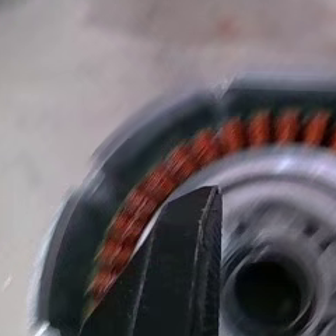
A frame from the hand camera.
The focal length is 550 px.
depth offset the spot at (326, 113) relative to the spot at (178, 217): 35 mm
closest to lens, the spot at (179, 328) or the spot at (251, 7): the spot at (179, 328)
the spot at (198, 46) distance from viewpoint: 173 mm
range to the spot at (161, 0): 182 mm
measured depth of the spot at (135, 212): 121 mm
